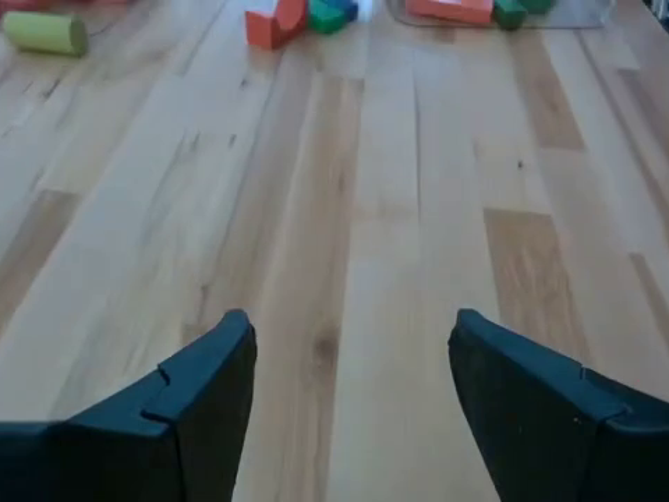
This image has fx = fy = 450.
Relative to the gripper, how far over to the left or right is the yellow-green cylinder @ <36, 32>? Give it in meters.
left by 0.247 meters

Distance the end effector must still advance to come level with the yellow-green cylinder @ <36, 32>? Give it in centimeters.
33.1 centimeters

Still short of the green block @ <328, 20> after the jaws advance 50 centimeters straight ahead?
no

